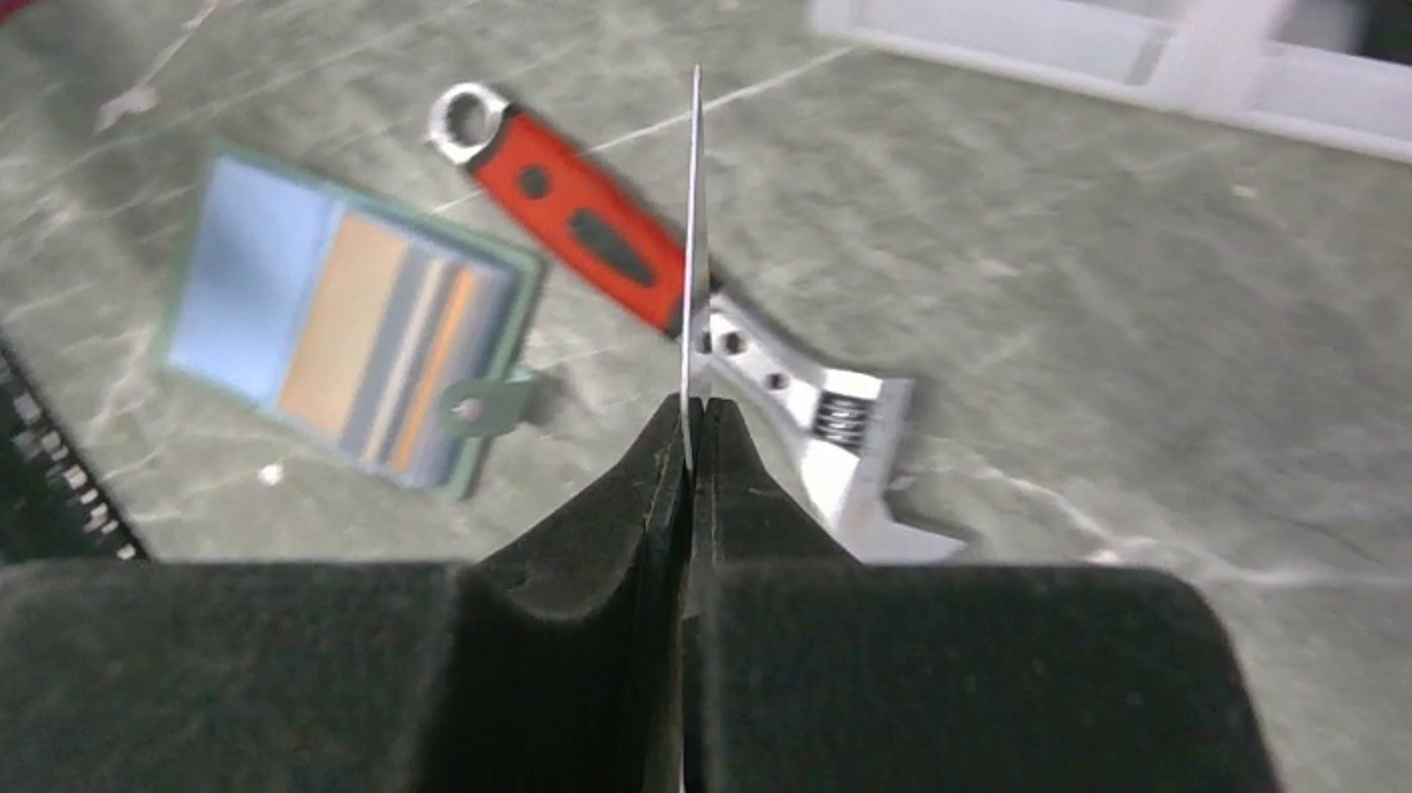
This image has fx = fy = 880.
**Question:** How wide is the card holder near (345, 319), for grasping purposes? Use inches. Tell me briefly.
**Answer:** The real-world width of the card holder near (345, 319) is close to 3.8 inches.

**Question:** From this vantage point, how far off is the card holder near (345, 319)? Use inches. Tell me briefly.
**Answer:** The distance from the camera to the card holder near (345, 319) is 13.5 inches.

